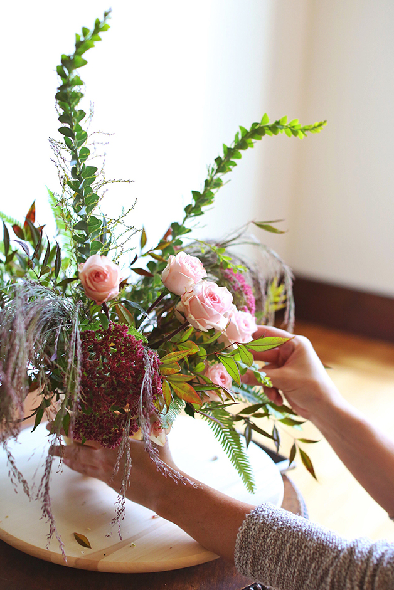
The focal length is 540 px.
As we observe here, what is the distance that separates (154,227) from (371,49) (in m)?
1.65

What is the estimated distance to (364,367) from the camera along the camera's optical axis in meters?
2.79

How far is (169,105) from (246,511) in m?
1.83

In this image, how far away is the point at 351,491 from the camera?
1827 mm

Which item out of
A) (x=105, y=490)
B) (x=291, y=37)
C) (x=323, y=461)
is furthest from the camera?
(x=291, y=37)

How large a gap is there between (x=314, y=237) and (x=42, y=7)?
2171 mm

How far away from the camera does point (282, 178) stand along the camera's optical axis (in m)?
3.19

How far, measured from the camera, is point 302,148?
3.25 meters

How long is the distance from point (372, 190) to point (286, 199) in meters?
0.50

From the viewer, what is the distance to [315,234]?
11.0 ft

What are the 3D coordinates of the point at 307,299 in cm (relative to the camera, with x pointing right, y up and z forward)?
(69, -3, 341)

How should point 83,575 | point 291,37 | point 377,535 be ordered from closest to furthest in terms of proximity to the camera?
point 83,575 → point 377,535 → point 291,37

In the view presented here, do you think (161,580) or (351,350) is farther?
(351,350)

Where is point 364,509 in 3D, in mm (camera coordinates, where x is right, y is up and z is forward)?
(540, -693, 1741)

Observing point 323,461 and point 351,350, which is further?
point 351,350

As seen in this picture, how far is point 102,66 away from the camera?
6.09 ft

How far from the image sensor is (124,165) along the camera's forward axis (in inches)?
79.9

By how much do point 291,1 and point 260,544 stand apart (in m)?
2.88

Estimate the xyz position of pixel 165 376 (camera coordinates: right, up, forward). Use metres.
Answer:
(-0.04, -0.10, 0.67)

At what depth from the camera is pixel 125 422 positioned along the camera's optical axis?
64 centimetres

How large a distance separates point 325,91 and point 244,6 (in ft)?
2.67

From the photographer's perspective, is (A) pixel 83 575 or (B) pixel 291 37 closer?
(A) pixel 83 575

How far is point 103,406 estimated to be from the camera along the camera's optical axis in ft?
2.02
